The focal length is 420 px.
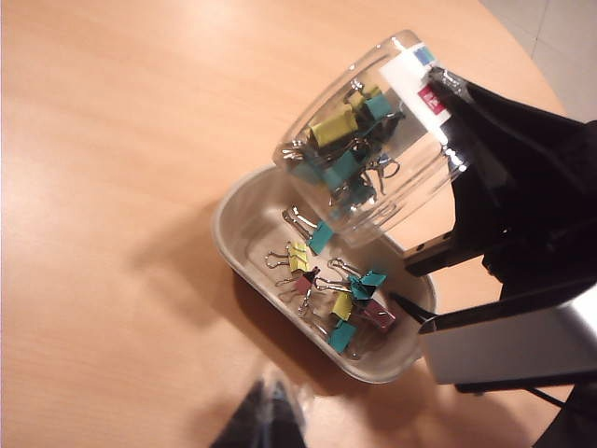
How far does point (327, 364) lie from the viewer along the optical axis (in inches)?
13.56

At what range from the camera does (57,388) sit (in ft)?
0.932

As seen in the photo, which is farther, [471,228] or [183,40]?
[183,40]

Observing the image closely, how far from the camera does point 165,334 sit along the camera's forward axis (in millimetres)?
318

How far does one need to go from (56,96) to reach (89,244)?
14.7cm

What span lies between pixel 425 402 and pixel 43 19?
0.500 m

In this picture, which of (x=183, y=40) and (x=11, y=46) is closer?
(x=11, y=46)

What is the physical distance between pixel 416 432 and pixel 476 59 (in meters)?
0.489

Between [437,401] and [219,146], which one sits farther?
[219,146]

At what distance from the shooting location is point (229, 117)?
42.4cm

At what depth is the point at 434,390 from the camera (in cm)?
36.2

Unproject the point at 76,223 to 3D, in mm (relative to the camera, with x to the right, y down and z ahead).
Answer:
(-181, -1, 335)

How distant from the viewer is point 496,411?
371 millimetres

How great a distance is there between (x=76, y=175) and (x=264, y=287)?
0.182 metres

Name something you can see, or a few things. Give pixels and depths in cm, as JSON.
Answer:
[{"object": "paper tray", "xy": [229, 218], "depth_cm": 33.7}]

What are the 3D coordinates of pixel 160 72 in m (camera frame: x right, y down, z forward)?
(-0.145, -0.152, 0.423)

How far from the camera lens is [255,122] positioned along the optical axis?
0.431 m

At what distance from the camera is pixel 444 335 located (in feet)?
0.524
